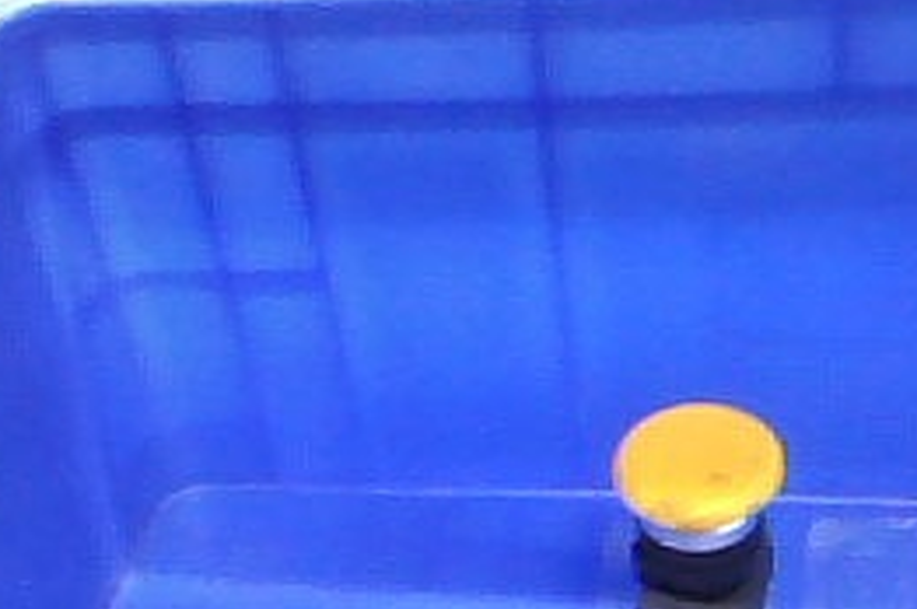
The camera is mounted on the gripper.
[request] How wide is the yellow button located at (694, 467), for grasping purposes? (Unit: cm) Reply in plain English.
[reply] A grasp on the yellow button located at (694, 467) requires a jaw opening of about 3.8 cm.
